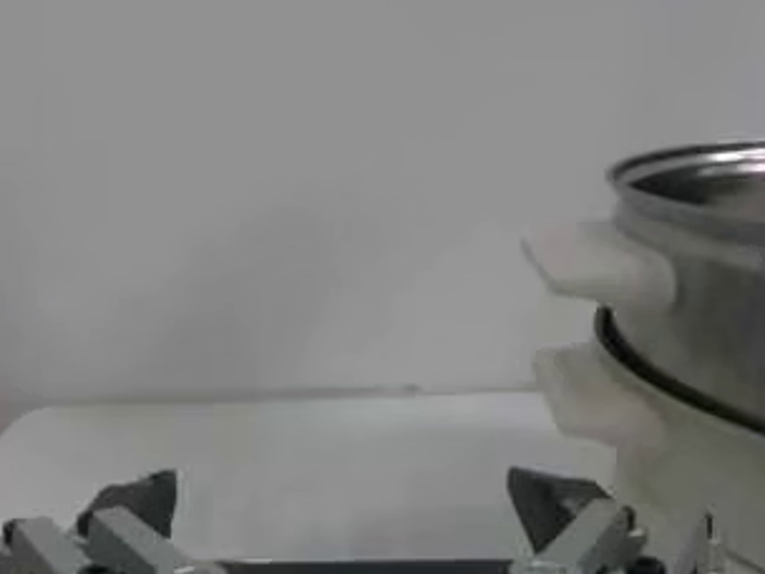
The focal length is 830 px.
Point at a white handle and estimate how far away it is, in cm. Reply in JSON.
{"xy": [592, 263], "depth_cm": 32.3}
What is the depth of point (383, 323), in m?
0.68
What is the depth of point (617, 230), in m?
0.35
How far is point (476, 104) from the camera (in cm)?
63.1
